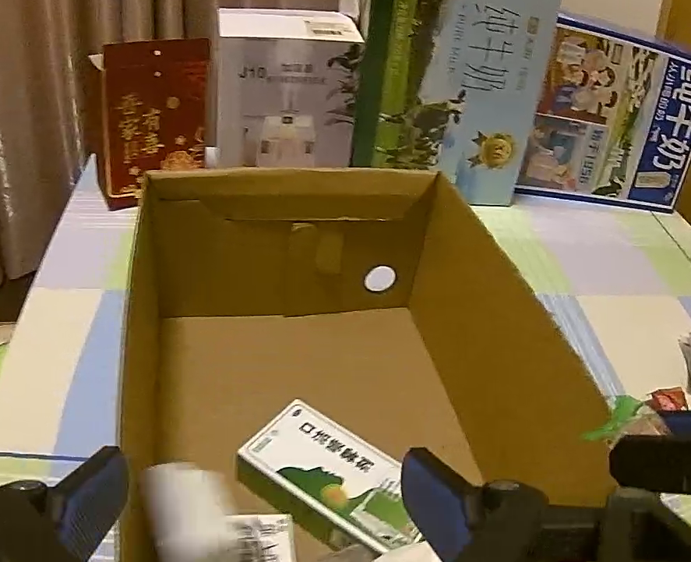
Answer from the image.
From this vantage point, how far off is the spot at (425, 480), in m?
Close to 0.123 m.
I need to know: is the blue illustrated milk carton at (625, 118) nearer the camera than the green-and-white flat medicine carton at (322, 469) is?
No.
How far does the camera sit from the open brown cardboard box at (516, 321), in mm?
329 mm from the camera.
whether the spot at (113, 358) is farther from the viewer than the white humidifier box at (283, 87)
No.
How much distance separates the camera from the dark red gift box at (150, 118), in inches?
Somewhere near 20.8 in.
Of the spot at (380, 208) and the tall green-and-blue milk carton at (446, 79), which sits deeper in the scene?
The tall green-and-blue milk carton at (446, 79) is the more distant one.
